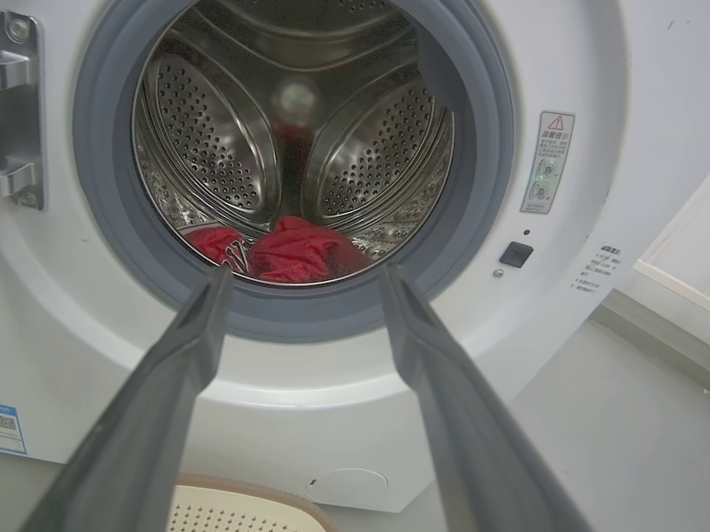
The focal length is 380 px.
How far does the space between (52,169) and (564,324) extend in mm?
474

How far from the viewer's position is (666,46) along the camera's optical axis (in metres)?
0.25

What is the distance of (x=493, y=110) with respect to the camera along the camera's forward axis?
0.28 m

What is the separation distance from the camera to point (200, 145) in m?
0.65

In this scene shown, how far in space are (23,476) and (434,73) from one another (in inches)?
26.59

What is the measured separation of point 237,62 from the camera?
1.868 ft

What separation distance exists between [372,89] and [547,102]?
0.40m

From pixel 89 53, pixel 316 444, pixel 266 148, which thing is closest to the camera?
pixel 89 53

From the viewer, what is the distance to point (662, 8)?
0.785ft

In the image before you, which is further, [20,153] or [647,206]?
[647,206]

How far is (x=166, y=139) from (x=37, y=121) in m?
0.42

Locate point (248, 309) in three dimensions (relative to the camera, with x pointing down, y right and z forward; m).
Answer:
(0.045, -0.110, 0.378)

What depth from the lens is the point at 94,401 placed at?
0.38 metres

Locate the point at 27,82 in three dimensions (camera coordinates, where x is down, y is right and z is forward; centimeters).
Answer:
(-12.6, -22.3, 22.4)

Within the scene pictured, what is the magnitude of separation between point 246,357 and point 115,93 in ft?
0.90

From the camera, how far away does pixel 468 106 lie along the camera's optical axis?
286 millimetres

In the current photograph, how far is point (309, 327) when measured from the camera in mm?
379

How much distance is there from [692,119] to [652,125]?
31mm

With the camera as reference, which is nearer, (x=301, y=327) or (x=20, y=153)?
(x=20, y=153)

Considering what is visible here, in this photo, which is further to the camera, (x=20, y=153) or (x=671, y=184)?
(x=671, y=184)

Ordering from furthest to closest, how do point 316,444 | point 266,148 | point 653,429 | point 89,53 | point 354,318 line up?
point 653,429 > point 266,148 > point 316,444 > point 354,318 > point 89,53

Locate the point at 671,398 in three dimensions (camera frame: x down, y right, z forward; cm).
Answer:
(41.6, 98.8, 125.8)

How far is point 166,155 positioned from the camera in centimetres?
63.6
